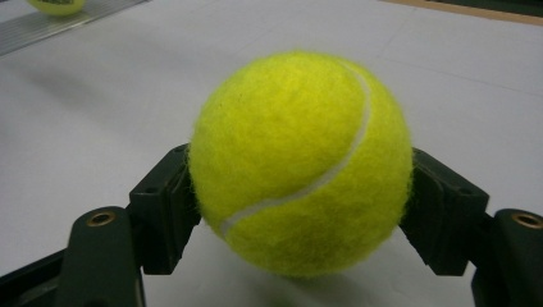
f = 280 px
Operator: How wide is the tennis ball at <300, 165>, so I know how far to open the claw? No need to be exact.
Robot: 5 centimetres.
